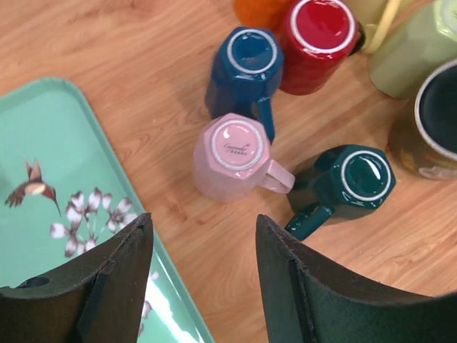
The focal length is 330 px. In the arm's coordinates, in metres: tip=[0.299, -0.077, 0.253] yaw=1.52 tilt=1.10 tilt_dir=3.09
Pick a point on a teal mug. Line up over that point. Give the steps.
Teal mug: pixel (344, 179)
Where the gripper would land: (203, 239)
Offset right in the image ≈ 0.128 m
Offset up in the image ≈ 0.052 m
Image right, in the arm's axes = (cos(yaw), sin(yaw)) = (cos(1.52), sin(1.52)) = (0.051, 0.999)
Image up, in the arm's axes = (-sin(yaw), cos(yaw)) = (-0.999, 0.051)
Move = offset right × image right + offset up × image up = 0.128 × (0.051, 0.999) + 0.052 × (-0.999, 0.051) = (-0.045, 0.131) m
Goal = tip + move = (0.299, -0.077) + (-0.045, 0.131) = (0.254, 0.054) m
Length of the move = √((-0.045)² + 0.131²) = 0.139 m
Lined up before moving (within 0.02 m)? 0.139 ≥ 0.02, so no
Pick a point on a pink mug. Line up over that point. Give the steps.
Pink mug: pixel (234, 164)
Where the gripper would land: (203, 239)
Offset right in the image ≈ 0.028 m
Offset up in the image ≈ 0.063 m
Image right, in the arm's axes = (cos(yaw), sin(yaw)) = (cos(1.52), sin(1.52)) = (0.051, 0.999)
Image up, in the arm's axes = (-sin(yaw), cos(yaw)) = (-0.999, 0.051)
Move = offset right × image right + offset up × image up = 0.028 × (0.051, 0.999) + 0.063 × (-0.999, 0.051) = (-0.062, 0.031) m
Goal = tip + move = (0.299, -0.077) + (-0.062, 0.031) = (0.237, -0.046) m
Length of the move = √((-0.062)² + 0.031²) = 0.069 m
Lined up before moving (within 0.02 m)? 0.069 ≥ 0.02, so no
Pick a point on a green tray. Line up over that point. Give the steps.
Green tray: pixel (36, 124)
Where the gripper would land: (203, 239)
Offset right in the image ≈ -0.208 m
Offset up in the image ≈ 0.137 m
Image right, in the arm's axes = (cos(yaw), sin(yaw)) = (cos(1.52), sin(1.52)) = (0.051, 0.999)
Image up, in the arm's axes = (-sin(yaw), cos(yaw)) = (-0.999, 0.051)
Move = offset right × image right + offset up × image up = -0.208 × (0.051, 0.999) + 0.137 × (-0.999, 0.051) = (-0.147, -0.201) m
Goal = tip + move = (0.299, -0.077) + (-0.147, -0.201) = (0.152, -0.278) m
Length of the move = √((-0.147)² + (-0.201)²) = 0.249 m
Lined up before moving (within 0.02 m)? 0.249 ≥ 0.02, so no
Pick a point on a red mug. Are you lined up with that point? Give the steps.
Red mug: pixel (321, 37)
Where the gripper would land: (203, 239)
Offset right in the image ≈ 0.122 m
Offset up in the image ≈ 0.212 m
Image right, in the arm's axes = (cos(yaw), sin(yaw)) = (cos(1.52), sin(1.52)) = (0.051, 0.999)
Image up, in the arm's axes = (-sin(yaw), cos(yaw)) = (-0.999, 0.051)
Move = offset right × image right + offset up × image up = 0.122 × (0.051, 0.999) + 0.212 × (-0.999, 0.051) = (-0.206, 0.133) m
Goal = tip + move = (0.299, -0.077) + (-0.206, 0.133) = (0.093, 0.056) m
Length of the move = √((-0.206)² + 0.133²) = 0.245 m
Lined up (within 0.02 m)? 0.245 ≥ 0.02, so no
